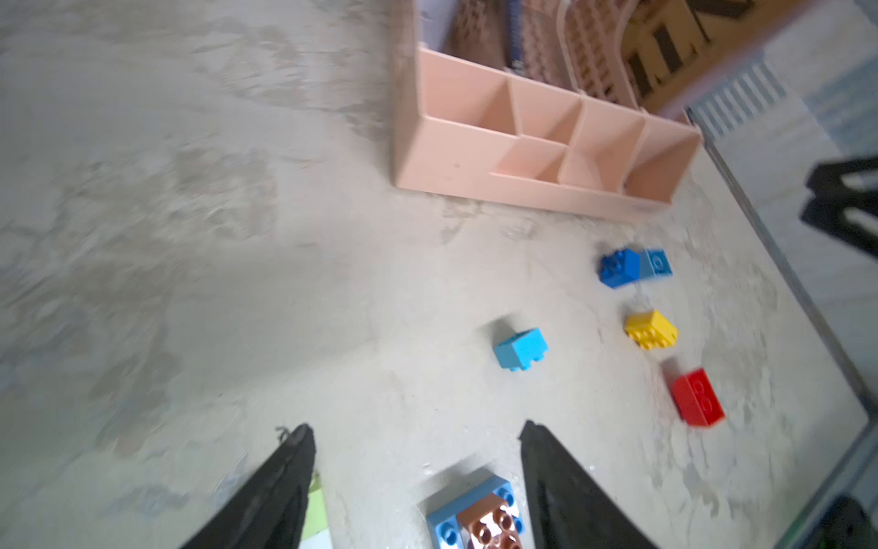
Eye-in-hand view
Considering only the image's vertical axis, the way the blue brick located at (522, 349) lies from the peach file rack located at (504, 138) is down.
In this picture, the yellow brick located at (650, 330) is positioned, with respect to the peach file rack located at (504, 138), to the right.
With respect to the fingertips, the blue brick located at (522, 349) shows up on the right side of the frame.
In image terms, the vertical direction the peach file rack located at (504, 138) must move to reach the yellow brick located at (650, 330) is down.
